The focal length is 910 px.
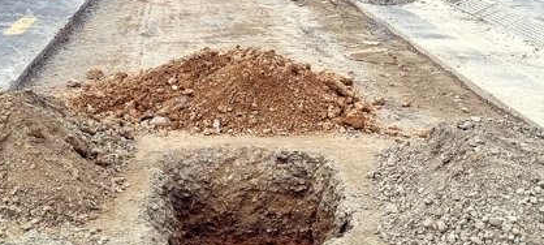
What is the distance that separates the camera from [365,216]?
4878mm

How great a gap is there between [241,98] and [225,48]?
2.76 metres

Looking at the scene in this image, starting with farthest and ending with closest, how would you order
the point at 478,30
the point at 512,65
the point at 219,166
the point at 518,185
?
the point at 478,30, the point at 512,65, the point at 219,166, the point at 518,185

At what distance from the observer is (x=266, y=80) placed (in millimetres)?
6755

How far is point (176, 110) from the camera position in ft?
21.9

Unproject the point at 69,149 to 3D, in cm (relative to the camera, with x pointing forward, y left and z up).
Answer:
(538, 118, -15)

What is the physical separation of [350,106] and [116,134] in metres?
1.81

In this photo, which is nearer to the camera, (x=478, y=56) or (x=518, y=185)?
(x=518, y=185)

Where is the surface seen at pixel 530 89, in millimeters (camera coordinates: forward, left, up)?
(7598, -2185, 280)

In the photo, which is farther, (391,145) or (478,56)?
(478,56)

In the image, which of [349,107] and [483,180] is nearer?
[483,180]

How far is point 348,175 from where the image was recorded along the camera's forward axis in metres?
5.52

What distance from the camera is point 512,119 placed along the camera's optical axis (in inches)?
268

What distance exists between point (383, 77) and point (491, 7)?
12.2 ft

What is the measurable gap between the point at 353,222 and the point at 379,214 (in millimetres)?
156

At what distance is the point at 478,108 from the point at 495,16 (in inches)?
161

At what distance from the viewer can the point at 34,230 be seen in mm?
4641

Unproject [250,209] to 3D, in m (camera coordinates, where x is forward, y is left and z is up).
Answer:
(5.71, 0.13, -0.54)

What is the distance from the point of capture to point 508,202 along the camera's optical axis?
4.42 m

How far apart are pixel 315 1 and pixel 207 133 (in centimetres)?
715

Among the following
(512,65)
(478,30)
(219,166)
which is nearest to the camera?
(219,166)

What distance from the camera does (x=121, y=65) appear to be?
8665 mm

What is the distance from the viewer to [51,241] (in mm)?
4496
